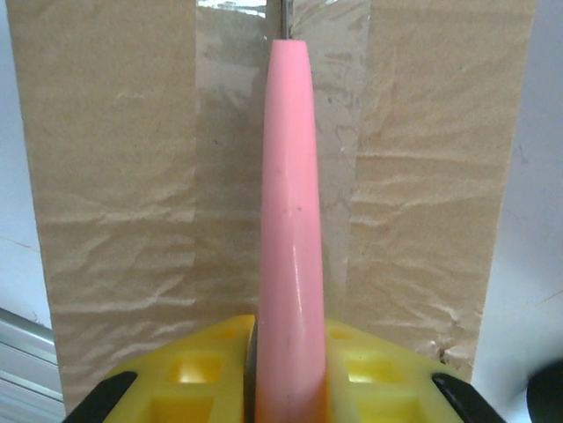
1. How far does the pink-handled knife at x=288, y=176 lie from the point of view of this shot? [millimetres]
66 millimetres
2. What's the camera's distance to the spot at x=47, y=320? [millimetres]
264 millimetres
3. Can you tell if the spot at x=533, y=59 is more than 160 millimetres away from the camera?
Yes
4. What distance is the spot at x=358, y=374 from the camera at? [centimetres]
7.3 centimetres
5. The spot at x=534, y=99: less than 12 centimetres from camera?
No
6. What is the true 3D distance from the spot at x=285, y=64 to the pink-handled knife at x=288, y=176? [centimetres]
2.7 centimetres
